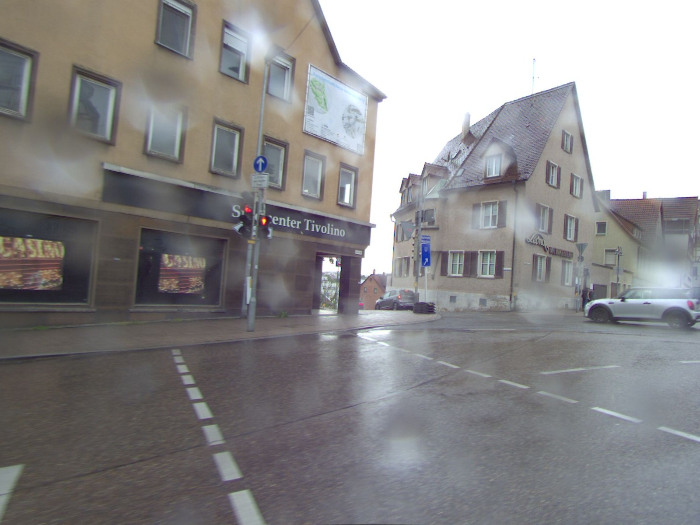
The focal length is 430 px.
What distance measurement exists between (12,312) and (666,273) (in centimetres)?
6145

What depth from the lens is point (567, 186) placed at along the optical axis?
30600 millimetres

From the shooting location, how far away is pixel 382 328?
1088cm

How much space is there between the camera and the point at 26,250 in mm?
10336

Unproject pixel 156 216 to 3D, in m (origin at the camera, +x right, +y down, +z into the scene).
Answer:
(-5.32, -1.20, 12.17)

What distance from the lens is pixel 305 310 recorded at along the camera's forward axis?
15989 mm

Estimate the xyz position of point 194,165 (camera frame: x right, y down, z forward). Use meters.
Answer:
(-4.51, -2.70, 12.81)

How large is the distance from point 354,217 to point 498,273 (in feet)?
45.9

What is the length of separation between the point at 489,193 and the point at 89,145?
23582 millimetres

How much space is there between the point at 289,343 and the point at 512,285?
16.7m

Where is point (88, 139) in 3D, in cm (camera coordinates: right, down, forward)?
(-641, -289, 1096)

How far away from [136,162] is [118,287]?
320 cm

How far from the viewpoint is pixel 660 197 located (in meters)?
55.9

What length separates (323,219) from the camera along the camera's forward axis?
16222 millimetres

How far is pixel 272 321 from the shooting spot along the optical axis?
39.4ft

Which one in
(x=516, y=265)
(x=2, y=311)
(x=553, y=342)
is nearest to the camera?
(x=553, y=342)

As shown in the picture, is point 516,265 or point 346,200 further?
point 516,265

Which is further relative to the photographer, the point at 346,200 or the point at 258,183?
the point at 346,200

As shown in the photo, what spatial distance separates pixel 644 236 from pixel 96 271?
51.1m

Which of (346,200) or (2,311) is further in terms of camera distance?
(346,200)

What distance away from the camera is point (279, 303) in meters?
15.2

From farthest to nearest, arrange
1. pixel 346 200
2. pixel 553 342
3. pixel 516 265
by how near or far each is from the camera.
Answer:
pixel 516 265 > pixel 346 200 > pixel 553 342

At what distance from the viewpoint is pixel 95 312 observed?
1122 centimetres
